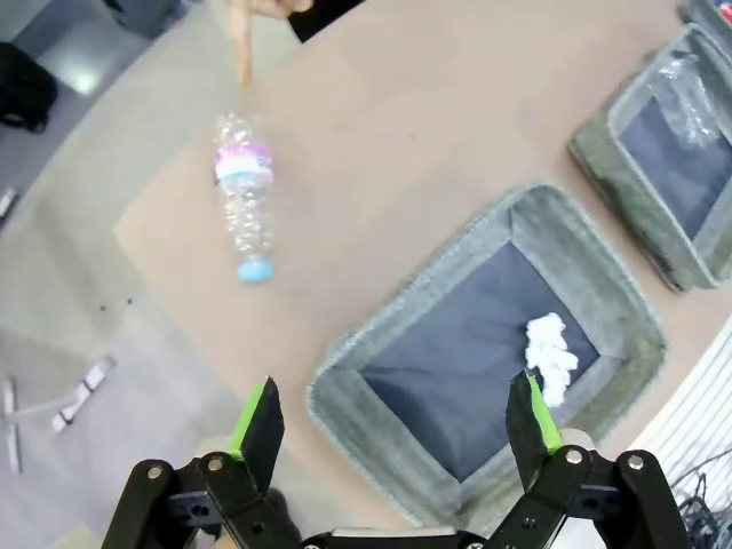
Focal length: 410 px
Which of the spot at <79, 72> or the spot at <252, 270> is the shorter distance from the camera?
=> the spot at <252, 270>
distance the spot at <192, 478> and the bottle at <243, 195>
(Unit: cm)
=> 31.8 centimeters
Which of the bottle at <243, 195> and the spot at <60, 394> is at the front, depth-wise?
=> the bottle at <243, 195>
Who is nearer to the camera, the spot at <111, 488> or the spot at <390, 32>?
=> the spot at <390, 32>
depth from camera for the spot at <101, 113>
(Unit: cm)
=> 134.2 centimeters
What is the depth value of the spot at <192, 478> (cm)?
=> 9.4 centimeters
Distance of the spot at <111, 488> relative to the spot at <252, 270> (cm)?
=> 152.1 centimeters
